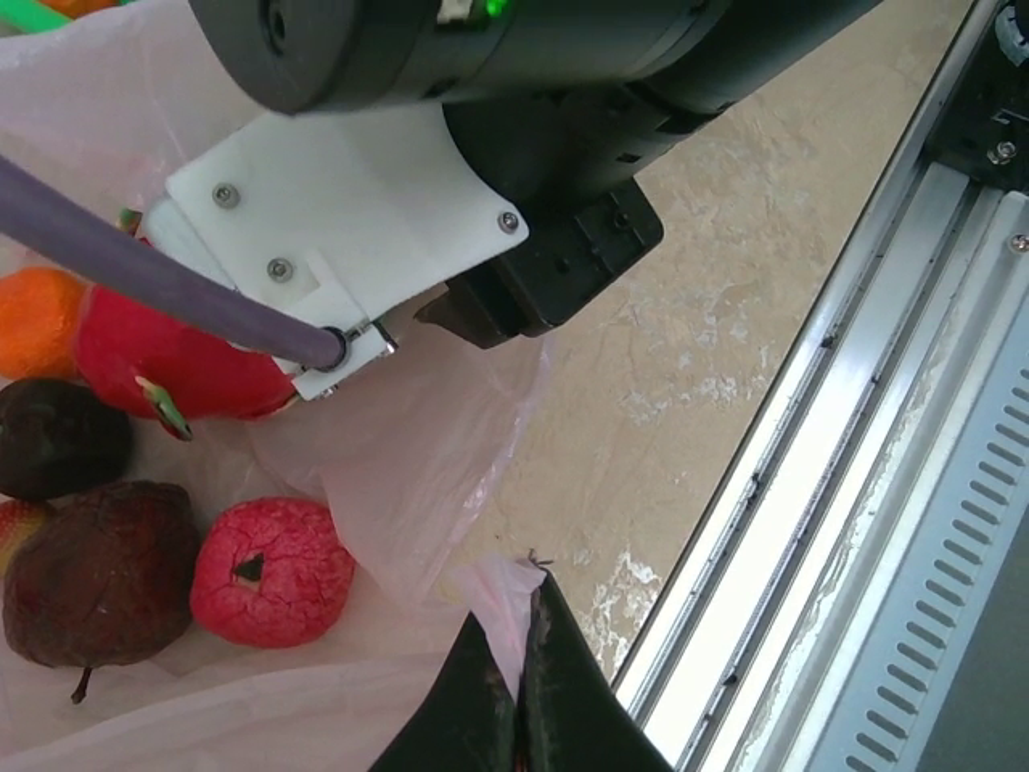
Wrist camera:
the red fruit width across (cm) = 6.4
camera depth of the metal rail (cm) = 31.3
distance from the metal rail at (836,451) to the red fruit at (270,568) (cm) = 27.2
